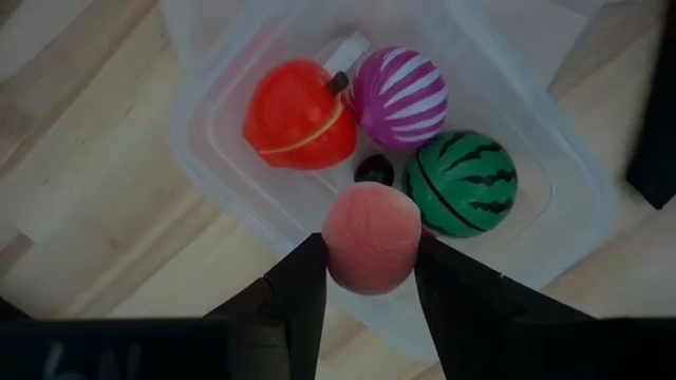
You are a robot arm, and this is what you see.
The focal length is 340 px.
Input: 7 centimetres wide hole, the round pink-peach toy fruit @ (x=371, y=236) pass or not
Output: Yep
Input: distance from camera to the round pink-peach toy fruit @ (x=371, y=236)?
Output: Approx. 9.7 centimetres
